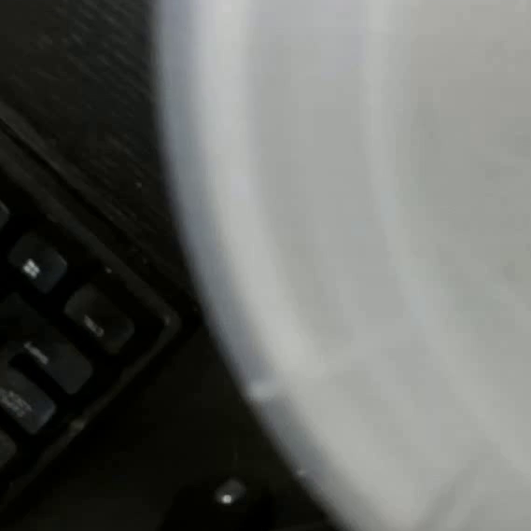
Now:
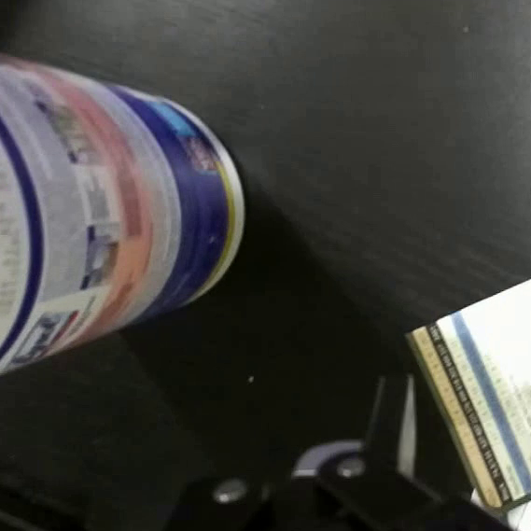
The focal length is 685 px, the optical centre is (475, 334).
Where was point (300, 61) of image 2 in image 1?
out of view
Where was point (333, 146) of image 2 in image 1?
out of view
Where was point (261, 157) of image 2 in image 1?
out of view
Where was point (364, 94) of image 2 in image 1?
out of view
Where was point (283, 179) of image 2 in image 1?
out of view
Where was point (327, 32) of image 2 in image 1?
out of view
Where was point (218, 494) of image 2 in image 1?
on the gripper
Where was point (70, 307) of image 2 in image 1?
out of view
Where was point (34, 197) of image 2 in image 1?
out of view
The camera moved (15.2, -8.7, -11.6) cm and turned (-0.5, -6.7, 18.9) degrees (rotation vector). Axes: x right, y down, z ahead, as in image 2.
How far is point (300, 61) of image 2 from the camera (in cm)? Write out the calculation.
In image 1: out of view, so can't triangulate
Depth ≈ 33.2 cm
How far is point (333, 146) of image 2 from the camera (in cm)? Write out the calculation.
In image 1: out of view, so can't triangulate
Depth ≈ 34.0 cm
